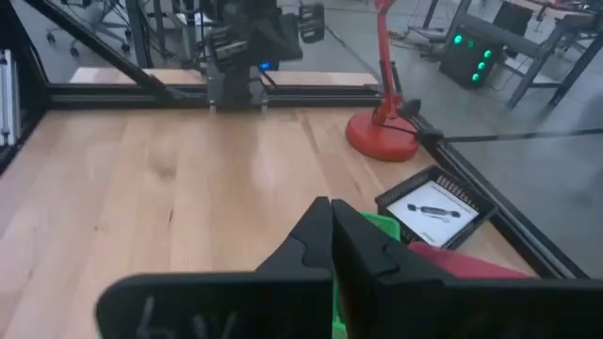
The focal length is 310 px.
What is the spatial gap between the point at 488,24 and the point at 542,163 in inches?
70.43

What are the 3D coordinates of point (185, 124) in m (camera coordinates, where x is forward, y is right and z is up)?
(0.583, -0.223, 0.082)

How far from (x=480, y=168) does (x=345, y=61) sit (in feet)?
5.026

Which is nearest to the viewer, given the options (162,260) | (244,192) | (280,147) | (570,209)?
(162,260)

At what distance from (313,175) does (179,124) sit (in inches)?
10.89

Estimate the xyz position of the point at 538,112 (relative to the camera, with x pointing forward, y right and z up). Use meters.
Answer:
(2.996, 2.342, 0.546)

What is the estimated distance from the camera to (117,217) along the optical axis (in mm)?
399

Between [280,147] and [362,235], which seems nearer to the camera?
[362,235]

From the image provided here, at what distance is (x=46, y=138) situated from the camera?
19.59 inches

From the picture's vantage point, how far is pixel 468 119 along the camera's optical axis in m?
2.764

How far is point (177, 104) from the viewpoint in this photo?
24.39 inches

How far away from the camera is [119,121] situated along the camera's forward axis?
0.564 m

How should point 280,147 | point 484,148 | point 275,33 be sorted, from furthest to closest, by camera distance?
point 484,148 → point 280,147 → point 275,33

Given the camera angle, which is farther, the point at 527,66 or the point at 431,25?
the point at 431,25

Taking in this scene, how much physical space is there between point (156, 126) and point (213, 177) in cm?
17.8

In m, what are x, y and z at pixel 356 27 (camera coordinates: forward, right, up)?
(3.842, 0.690, 1.766)

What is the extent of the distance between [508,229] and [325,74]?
575 mm

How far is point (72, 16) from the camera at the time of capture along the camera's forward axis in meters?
0.496

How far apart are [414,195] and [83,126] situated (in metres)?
0.574

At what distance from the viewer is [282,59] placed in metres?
0.426

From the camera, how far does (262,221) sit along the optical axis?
427mm

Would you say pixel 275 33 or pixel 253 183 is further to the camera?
pixel 253 183

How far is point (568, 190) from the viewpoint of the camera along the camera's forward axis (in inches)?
82.15
